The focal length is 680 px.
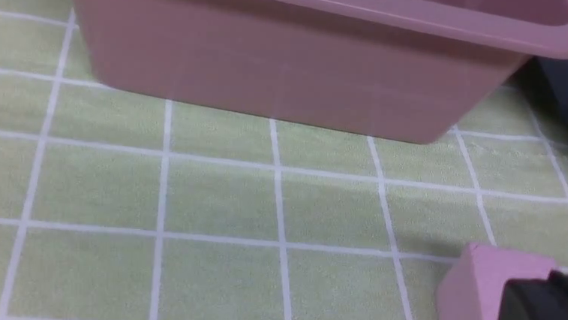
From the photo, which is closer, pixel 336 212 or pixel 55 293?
pixel 55 293

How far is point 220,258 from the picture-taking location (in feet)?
0.826

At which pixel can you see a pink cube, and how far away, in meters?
(476, 312), 0.226 meters

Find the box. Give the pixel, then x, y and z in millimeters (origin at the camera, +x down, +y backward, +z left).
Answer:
[285, 55], at (-41, -265, -1)

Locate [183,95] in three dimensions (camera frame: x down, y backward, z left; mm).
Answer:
(-28, -297, 44)

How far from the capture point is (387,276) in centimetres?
26.5

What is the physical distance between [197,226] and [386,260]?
0.249ft

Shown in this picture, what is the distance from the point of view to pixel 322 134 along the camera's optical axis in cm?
31.2

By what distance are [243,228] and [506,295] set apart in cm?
16.0

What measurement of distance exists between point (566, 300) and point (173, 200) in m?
0.181

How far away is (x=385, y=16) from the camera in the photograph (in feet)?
0.748

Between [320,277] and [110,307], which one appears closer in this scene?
[110,307]

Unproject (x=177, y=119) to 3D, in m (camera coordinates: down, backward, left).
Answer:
(-0.018, -0.295, 0.046)

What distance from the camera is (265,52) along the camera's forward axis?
10.41 inches

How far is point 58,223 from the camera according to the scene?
0.245 meters

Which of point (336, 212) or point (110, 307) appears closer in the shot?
point (110, 307)

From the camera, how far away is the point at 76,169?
263mm

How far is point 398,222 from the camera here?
286 millimetres

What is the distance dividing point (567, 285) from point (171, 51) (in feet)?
0.632
